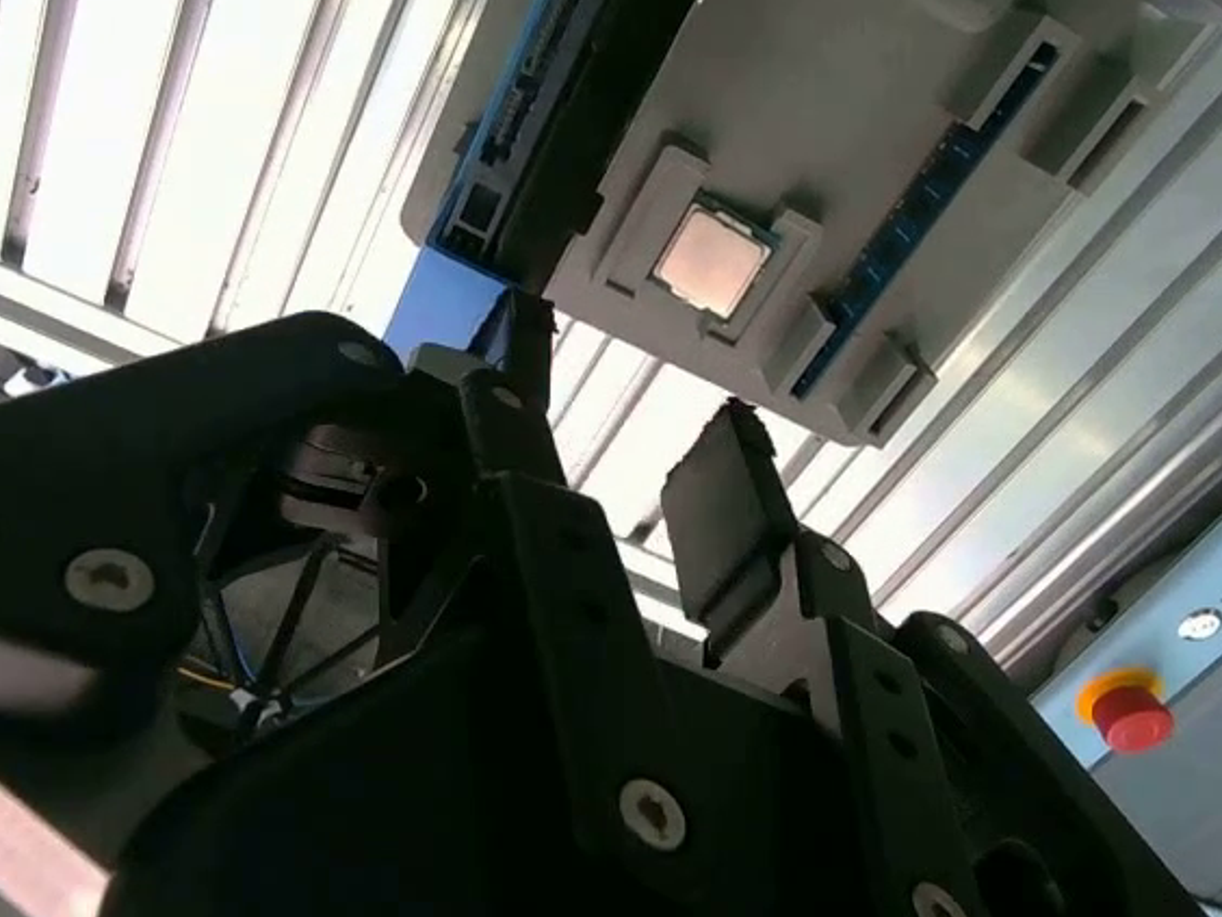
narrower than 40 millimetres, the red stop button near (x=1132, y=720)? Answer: yes
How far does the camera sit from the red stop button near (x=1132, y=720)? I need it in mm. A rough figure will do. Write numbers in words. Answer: three hundred seventy-one millimetres
